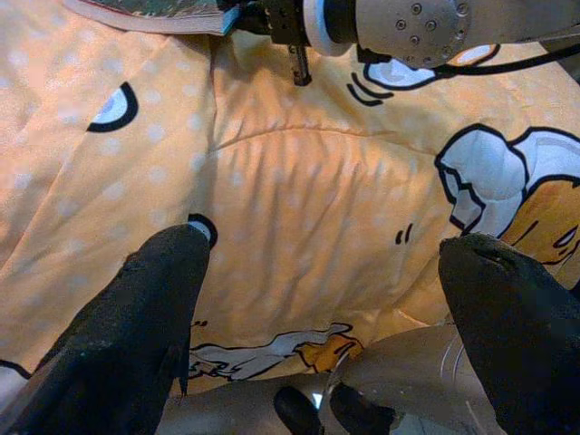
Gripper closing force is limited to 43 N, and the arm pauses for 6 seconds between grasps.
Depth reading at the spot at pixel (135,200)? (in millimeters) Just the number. 224
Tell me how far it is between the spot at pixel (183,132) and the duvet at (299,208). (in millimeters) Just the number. 104
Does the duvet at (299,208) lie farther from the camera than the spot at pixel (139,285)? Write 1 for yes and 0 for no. 1
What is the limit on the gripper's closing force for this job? The gripper's closing force is limited to 43 N.
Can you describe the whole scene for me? A soft, wrinkled orange fabric with pale polka dots and cartoon characters fills most of the view. Two dark gripper fingers reach in from the lower left and lower right, and part of a pale grey robot arm with a black cable shows at the top.
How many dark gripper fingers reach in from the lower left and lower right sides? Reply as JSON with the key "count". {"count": 2}
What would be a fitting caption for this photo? A robot's view of a peach-orange quilted cover printed with cartoon figures and pale dots.
